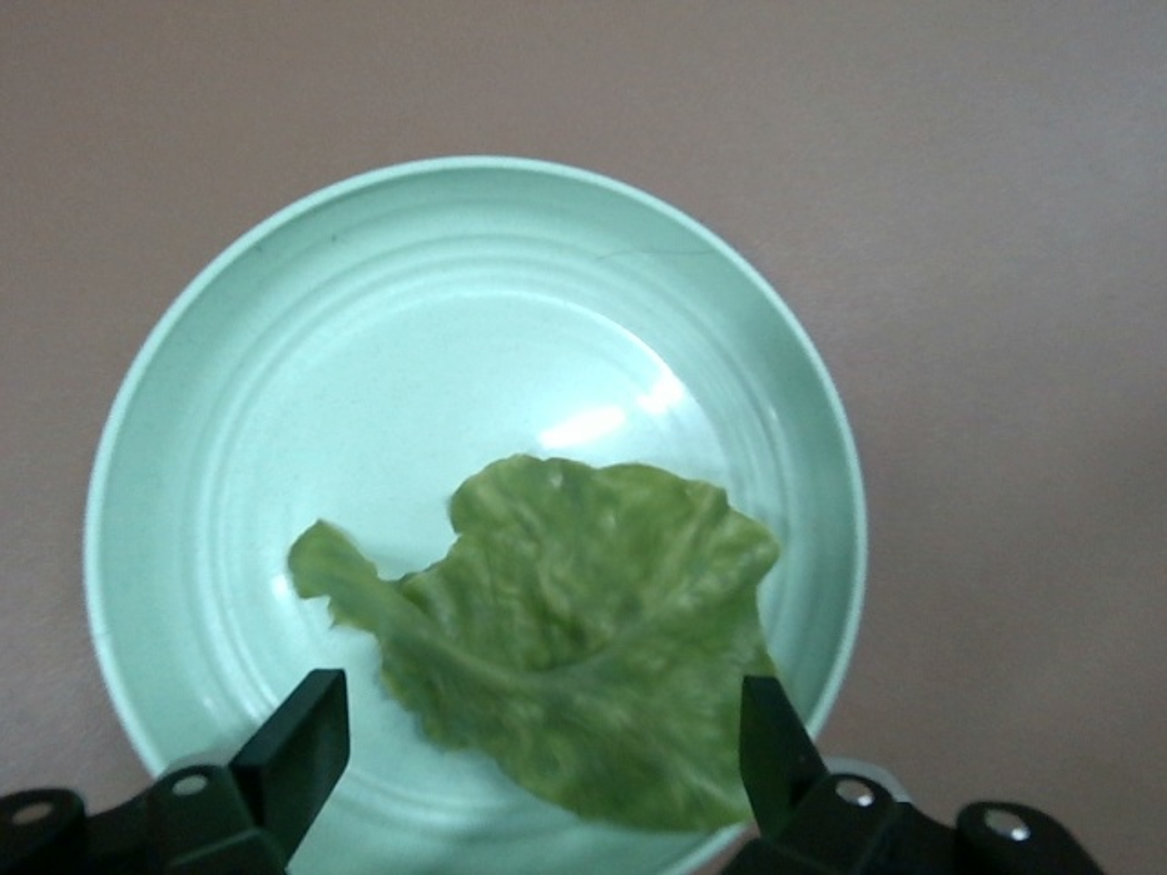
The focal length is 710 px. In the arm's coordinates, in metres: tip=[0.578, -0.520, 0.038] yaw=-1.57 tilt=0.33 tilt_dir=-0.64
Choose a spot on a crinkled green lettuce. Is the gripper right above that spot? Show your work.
Crinkled green lettuce: at (584, 622)
Going straight down, the gripper lands at: (536, 700)
Gap right in the image ≈ 0.013 m
Gap up in the image ≈ 0.019 m
Image right, in the arm's axes = (cos(yaw), sin(yaw)) = (cos(-1.57), sin(-1.57)) = (0.001, -1.000)
Image up, in the arm's axes = (-sin(yaw), cos(yaw)) = (1.000, 0.001)
Move = gap right * image right + gap up * image up = 0.013 * (0.001, -1.000) + 0.019 * (1.000, 0.001) = (0.019, -0.013) m
Target = tip + move = (0.578, -0.520) + (0.019, -0.013) = (0.597, -0.533) m
Distance to move = sqrt(0.019^2 + (-0.013)^2) = 0.023 m
Lined up (within 0.02 m)? 0.023 >= 0.02, so no
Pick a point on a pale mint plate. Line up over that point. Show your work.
Pale mint plate: at (365, 365)
Going straight down, the gripper lands at: (536, 700)
Gap right in the image ≈ -0.047 m
Gap up in the image ≈ 0.091 m
Image right, in the arm's axes = (cos(yaw), sin(yaw)) = (cos(-1.57), sin(-1.57)) = (0.001, -1.000)
Image up, in the arm's axes = (-sin(yaw), cos(yaw)) = (1.000, 0.001)
Move = gap right * image right + gap up * image up = -0.047 * (0.001, -1.000) + 0.091 * (1.000, 0.001) = (0.091, 0.047) m
Target = tip + move = (0.578, -0.520) + (0.091, 0.047) = (0.669, -0.473) m
Distance to move = sqrt(0.091^2 + 0.047^2) = 0.102 m
Lined up before the move (within 0.02 m)? 0.102 >= 0.02, so no
